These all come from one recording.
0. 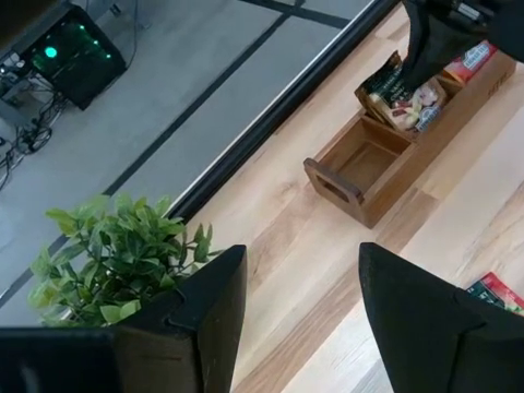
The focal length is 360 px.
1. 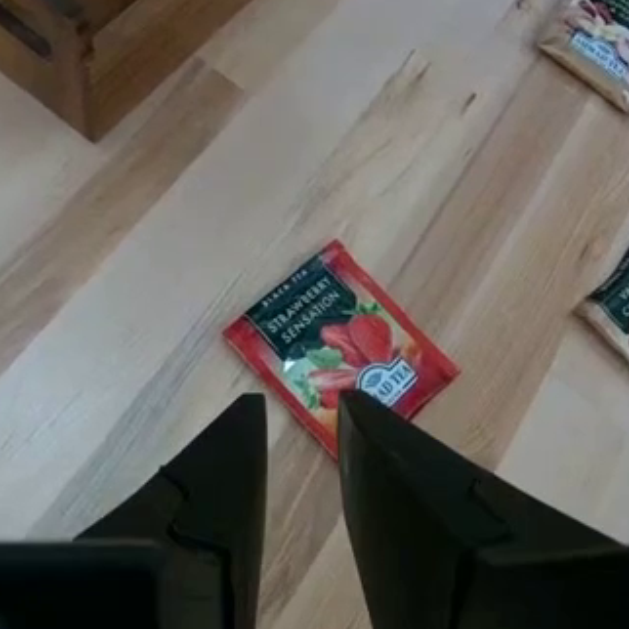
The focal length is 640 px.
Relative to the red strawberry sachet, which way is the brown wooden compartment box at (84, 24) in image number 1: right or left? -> left
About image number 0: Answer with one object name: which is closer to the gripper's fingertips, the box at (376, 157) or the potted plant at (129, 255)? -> potted plant
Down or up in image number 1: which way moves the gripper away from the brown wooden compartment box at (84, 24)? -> down
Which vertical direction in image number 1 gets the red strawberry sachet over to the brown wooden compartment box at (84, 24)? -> up
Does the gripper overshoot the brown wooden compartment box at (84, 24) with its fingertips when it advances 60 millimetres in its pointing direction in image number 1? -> No
